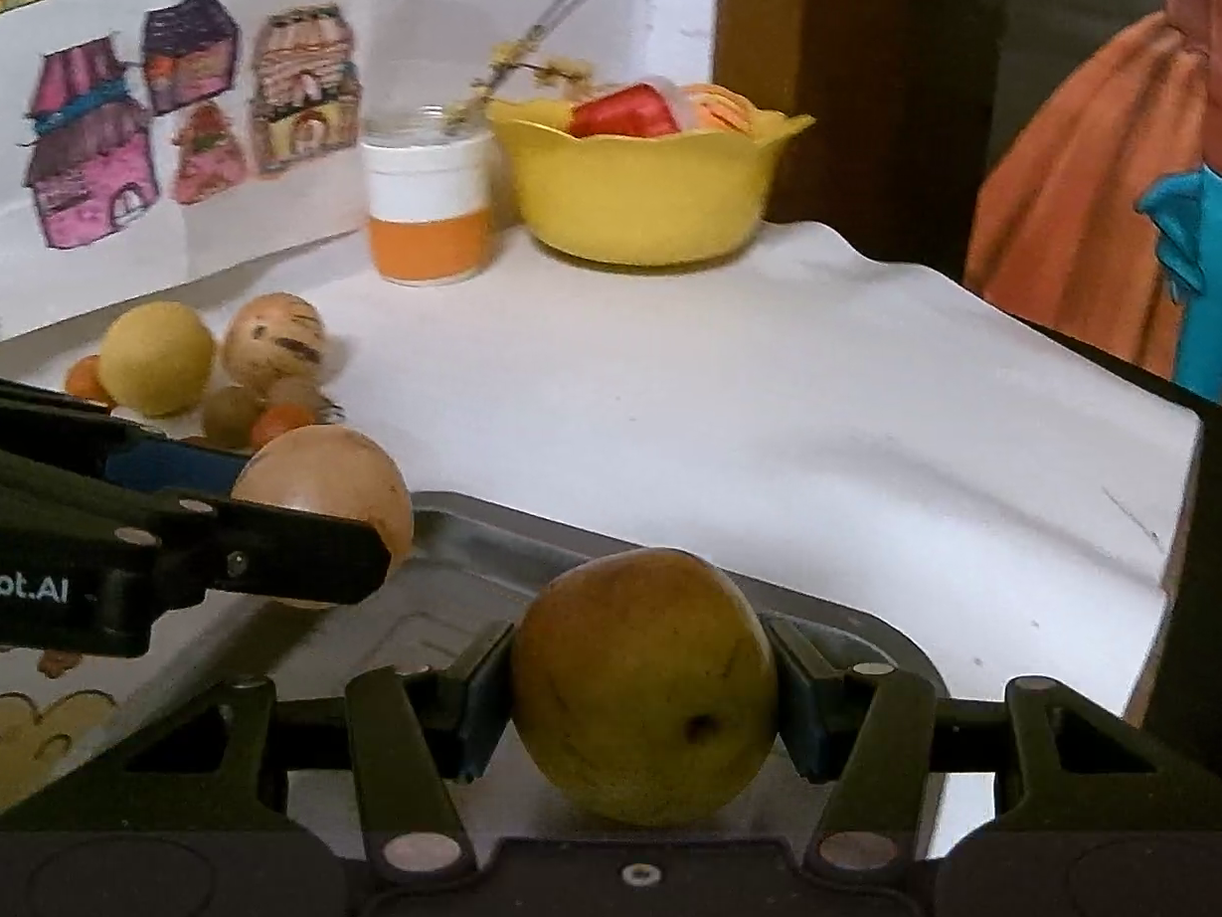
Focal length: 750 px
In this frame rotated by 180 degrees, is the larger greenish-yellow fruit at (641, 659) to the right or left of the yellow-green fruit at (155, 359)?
left

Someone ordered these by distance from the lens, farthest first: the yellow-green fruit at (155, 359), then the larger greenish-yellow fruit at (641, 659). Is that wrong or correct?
correct

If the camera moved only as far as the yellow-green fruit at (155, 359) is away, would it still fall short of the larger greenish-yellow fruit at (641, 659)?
no

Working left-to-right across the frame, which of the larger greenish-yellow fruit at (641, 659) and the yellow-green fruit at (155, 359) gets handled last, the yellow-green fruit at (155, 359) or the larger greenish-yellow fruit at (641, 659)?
the larger greenish-yellow fruit

